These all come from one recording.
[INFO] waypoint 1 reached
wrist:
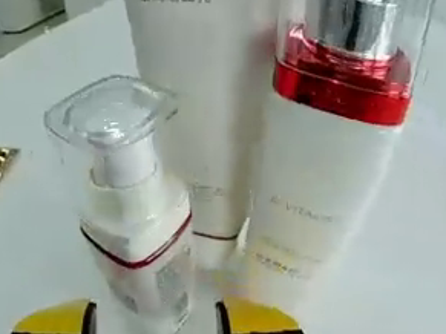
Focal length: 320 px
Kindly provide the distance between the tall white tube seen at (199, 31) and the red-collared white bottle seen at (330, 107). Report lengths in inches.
1.7 inches
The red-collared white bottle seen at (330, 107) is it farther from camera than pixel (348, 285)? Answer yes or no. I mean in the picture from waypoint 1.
no
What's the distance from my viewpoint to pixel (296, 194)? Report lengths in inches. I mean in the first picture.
3.8 inches
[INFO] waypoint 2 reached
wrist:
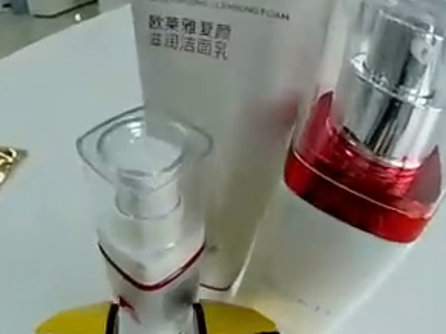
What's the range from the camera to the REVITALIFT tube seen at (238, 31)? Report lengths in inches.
2.8 inches
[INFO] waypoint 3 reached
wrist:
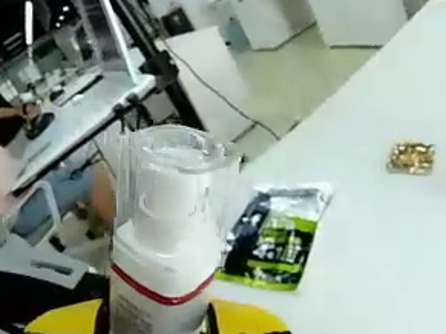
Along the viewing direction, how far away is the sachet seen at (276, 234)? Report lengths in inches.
14.3 inches
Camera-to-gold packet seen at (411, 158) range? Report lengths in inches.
14.3 inches
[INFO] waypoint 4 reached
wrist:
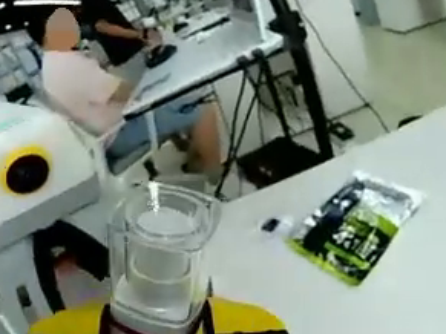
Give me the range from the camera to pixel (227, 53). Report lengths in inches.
18.9 inches
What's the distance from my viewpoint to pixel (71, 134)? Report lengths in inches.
5.4 inches
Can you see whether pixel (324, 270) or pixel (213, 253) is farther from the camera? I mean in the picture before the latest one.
pixel (324, 270)
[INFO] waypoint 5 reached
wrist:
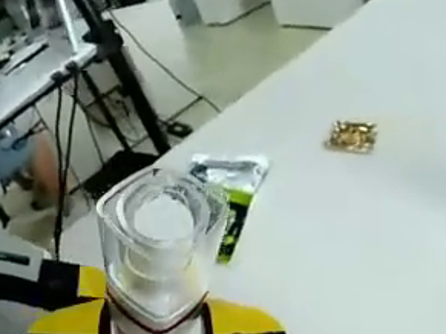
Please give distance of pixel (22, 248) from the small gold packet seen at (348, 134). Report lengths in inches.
15.0 inches
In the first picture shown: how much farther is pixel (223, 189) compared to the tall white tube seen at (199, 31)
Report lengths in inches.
1.4 inches
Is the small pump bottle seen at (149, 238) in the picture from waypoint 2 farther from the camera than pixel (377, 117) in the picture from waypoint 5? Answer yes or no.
no
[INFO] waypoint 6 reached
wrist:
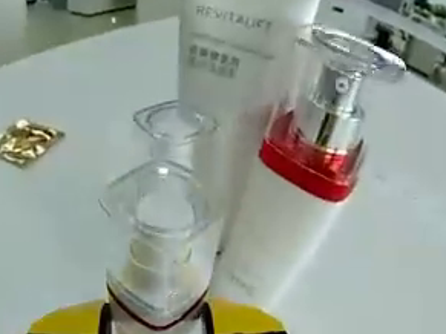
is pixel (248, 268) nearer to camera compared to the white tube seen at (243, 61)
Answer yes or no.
no
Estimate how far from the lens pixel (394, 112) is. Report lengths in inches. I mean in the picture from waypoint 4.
73.3 inches
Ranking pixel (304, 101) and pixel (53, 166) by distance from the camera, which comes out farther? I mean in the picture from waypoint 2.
pixel (53, 166)
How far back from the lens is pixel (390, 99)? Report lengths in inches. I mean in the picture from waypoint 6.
21.3 inches
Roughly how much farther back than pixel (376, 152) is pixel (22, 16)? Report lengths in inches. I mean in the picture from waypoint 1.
102.8 inches
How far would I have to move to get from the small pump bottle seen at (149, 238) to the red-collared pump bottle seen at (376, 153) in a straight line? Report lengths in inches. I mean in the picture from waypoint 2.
2.2 inches
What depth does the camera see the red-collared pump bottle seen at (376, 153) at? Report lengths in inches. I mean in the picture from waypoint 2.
2.4 inches
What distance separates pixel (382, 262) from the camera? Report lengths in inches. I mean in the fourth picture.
11.9 inches
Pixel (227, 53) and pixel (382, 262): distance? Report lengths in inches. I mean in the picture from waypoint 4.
14.3 inches
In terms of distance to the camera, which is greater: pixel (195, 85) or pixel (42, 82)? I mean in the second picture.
pixel (42, 82)
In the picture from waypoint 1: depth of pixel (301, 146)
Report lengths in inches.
3.3 inches
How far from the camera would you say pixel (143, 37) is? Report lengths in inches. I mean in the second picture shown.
3.2 inches
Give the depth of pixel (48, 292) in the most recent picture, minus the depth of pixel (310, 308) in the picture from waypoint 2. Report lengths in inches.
3.2 inches
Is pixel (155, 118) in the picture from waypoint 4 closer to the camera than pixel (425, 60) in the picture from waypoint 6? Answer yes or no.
yes
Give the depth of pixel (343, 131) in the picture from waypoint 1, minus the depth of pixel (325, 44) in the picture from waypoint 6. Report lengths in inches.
-0.9 inches
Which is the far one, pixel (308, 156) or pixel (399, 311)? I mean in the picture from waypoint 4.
pixel (308, 156)
